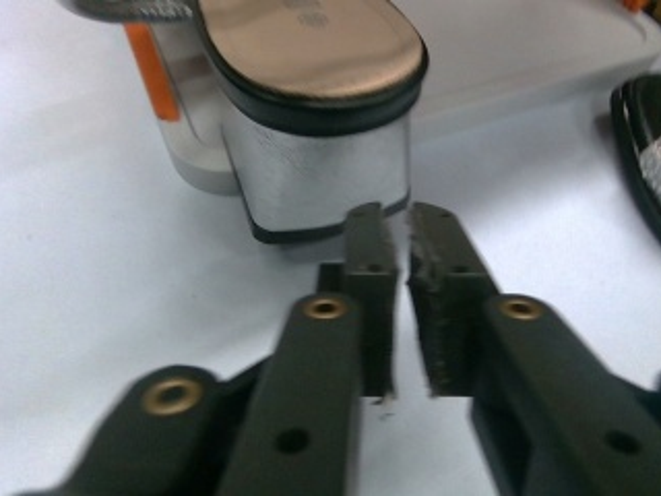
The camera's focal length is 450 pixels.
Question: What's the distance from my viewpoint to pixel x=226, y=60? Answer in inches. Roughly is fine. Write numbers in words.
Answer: Four inches.

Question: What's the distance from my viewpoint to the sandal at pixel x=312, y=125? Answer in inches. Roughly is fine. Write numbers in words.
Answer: Four inches.

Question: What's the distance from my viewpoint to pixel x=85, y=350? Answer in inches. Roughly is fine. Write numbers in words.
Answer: Five inches.

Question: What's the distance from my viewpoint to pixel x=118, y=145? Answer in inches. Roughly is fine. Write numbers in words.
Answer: Seven inches.

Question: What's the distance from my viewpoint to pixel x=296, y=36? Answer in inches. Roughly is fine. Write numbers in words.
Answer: Four inches.

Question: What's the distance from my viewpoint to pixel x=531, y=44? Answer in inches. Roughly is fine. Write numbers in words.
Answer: Eight inches.

